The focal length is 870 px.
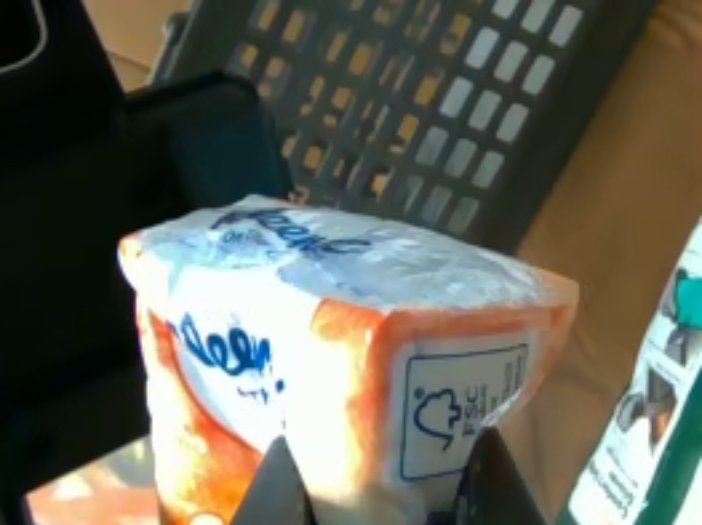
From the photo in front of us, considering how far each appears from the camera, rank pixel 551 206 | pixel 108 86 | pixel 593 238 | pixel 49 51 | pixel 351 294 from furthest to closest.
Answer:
pixel 551 206
pixel 593 238
pixel 108 86
pixel 49 51
pixel 351 294

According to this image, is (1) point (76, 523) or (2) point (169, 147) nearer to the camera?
(2) point (169, 147)

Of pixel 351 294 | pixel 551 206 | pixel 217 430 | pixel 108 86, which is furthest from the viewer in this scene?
pixel 551 206

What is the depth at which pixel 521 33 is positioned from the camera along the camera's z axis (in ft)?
1.792

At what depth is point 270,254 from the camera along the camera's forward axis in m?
0.091

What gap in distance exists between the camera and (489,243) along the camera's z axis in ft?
2.020

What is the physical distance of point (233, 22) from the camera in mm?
504

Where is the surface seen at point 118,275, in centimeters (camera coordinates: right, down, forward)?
(-4.7, 0.2, 17.7)

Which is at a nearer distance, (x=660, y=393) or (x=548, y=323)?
(x=548, y=323)

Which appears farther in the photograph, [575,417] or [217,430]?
[575,417]

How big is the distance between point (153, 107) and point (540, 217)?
0.467 m

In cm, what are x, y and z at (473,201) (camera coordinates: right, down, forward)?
(8.5, -4.3, 59.7)

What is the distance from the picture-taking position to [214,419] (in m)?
0.098

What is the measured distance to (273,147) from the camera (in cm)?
16.5

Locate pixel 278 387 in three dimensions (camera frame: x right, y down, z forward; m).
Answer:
(-0.007, 0.012, 0.085)

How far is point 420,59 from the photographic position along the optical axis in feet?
1.780

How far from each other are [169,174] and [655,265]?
1.160ft

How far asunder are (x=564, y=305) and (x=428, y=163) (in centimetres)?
50.3

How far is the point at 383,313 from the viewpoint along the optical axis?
0.072 meters

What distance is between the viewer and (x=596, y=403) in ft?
1.533

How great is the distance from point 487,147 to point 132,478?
2.516ft

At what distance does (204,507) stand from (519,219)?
1.735 feet
